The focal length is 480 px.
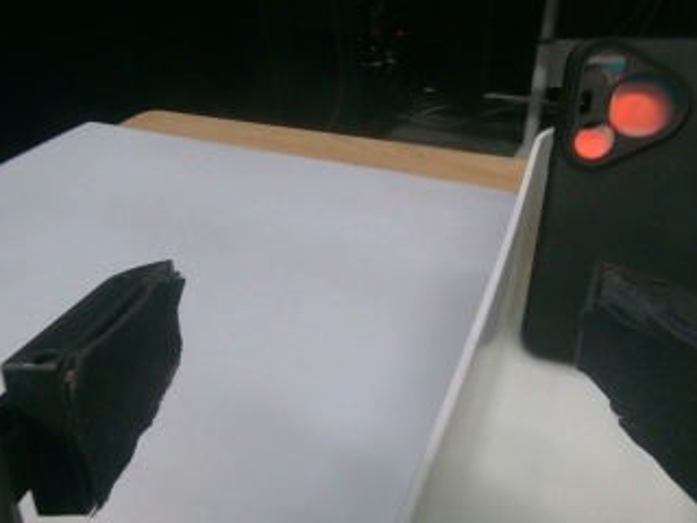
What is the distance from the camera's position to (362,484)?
21.5cm

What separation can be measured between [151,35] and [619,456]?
1.64 m

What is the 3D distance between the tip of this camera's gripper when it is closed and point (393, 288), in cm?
20.3

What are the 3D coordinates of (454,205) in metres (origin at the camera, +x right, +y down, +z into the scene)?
(0.085, -0.045, 0.385)

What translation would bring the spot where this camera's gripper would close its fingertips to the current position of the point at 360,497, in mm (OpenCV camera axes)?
(1, 99, 98)

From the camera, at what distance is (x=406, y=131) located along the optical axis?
77.63 inches

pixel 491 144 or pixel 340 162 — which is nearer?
pixel 340 162

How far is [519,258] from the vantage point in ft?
0.83

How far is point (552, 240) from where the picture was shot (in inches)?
9.51

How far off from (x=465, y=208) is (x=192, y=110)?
139.7cm

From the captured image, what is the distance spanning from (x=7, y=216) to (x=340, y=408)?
38.9 cm

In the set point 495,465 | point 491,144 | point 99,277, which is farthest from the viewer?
point 491,144

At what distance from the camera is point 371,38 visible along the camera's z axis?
183.7 centimetres

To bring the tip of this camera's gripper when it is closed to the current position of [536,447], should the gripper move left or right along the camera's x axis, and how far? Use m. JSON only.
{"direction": "right", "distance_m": 0.082}

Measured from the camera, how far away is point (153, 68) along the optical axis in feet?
4.84

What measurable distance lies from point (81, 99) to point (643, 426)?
1517 millimetres

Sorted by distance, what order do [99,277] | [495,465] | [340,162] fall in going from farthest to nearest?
[340,162], [99,277], [495,465]

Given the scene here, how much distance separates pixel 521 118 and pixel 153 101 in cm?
141.4

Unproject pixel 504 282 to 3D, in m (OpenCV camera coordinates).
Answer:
(0.067, 0.009, 0.206)

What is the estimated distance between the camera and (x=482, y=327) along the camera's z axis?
0.510 ft

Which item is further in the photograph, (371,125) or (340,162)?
(371,125)

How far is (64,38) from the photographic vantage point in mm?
1200

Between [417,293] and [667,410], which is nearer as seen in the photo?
[667,410]

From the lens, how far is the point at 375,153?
1.687ft

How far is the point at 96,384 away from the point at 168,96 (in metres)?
1.69

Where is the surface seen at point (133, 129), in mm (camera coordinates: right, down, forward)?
(-269, -165, 580)

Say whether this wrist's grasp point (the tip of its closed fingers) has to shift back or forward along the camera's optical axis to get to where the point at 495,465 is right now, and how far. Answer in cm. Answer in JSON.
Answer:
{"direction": "forward", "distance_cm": 10.2}
